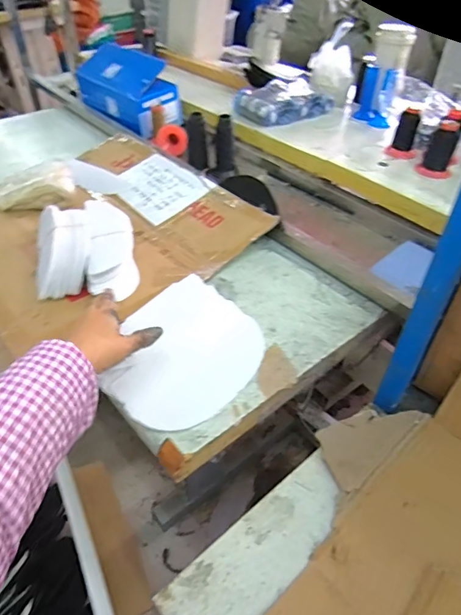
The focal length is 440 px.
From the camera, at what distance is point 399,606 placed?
1.407ft

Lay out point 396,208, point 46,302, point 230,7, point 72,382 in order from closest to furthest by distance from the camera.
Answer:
point 72,382 < point 46,302 < point 396,208 < point 230,7

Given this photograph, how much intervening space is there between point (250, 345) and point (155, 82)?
800 mm

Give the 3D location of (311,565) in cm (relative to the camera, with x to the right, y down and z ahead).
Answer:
(8.5, 27.2, 46.0)

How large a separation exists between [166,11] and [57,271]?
4.386 feet

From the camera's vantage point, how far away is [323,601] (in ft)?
1.421

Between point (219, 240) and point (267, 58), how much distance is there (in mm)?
859

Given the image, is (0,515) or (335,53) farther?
(335,53)

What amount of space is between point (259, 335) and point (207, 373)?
0.102m

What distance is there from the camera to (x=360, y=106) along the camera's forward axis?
1.144 m

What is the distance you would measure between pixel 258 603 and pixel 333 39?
1.247m

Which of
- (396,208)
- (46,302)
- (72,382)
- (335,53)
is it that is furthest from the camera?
(335,53)

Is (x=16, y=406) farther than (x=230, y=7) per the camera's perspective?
No

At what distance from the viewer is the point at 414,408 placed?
1.992 feet

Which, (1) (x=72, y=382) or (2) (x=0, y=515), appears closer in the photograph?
(2) (x=0, y=515)

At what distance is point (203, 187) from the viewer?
35.39 inches

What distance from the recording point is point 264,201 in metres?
0.845

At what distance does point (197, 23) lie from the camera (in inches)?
58.38

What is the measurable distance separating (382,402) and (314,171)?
0.547m

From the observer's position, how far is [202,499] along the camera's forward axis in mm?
1143

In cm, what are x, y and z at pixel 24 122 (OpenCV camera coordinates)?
(-59.0, -52.9, 125.1)

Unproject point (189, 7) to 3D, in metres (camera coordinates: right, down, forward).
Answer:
(-0.139, -1.011, 1.467)

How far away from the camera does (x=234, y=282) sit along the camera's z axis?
72.7 cm
